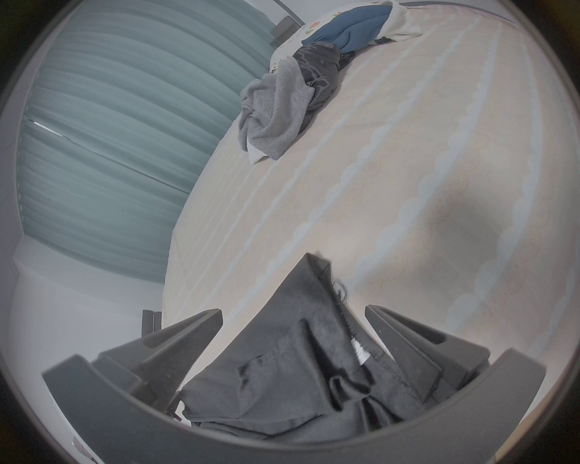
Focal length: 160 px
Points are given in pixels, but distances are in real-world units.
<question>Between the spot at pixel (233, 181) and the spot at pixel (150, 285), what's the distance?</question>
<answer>259.0 cm</answer>
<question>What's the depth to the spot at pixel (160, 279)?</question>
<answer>186.0 cm</answer>
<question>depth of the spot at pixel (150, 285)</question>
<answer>181.2 cm</answer>
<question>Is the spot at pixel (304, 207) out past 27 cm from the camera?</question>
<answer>no</answer>
